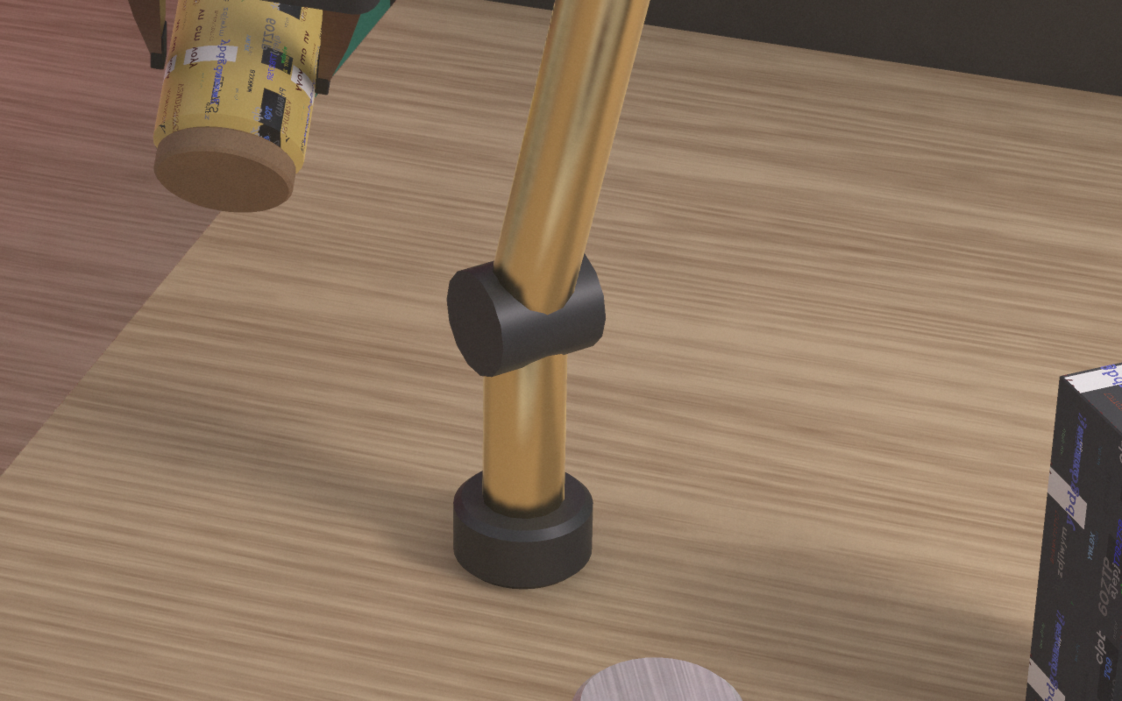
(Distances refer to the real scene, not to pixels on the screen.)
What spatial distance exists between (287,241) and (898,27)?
0.449 m

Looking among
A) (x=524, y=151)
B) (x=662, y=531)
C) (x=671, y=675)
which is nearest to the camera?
(x=671, y=675)

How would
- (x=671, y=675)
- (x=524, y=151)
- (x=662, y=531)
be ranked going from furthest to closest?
(x=662, y=531) > (x=524, y=151) > (x=671, y=675)

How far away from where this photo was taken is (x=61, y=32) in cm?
390.2

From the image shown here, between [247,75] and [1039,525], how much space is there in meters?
0.483

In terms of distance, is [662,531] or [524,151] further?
[662,531]

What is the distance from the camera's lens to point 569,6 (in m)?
1.547

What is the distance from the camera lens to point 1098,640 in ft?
5.198

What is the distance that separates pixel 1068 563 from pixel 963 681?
0.117 metres

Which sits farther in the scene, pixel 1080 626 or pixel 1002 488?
pixel 1002 488

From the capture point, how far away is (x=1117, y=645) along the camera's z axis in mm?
1569

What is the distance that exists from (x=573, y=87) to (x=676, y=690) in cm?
27.7

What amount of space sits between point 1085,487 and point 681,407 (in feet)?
1.220

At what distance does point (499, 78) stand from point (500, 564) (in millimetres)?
567

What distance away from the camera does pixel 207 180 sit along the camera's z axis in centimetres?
190.5

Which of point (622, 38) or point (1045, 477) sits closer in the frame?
point (622, 38)

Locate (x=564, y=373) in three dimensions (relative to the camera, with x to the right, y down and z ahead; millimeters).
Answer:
(1, 11, 1714)

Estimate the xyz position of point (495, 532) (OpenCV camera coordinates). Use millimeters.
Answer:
(-32, 90, 1734)

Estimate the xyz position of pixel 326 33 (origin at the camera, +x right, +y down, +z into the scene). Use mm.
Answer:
(-123, -166, 1845)

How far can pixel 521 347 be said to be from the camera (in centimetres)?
167.7

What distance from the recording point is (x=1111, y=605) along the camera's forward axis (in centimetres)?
156.8

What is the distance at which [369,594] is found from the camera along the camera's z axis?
174.4cm

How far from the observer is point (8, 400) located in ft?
10.637
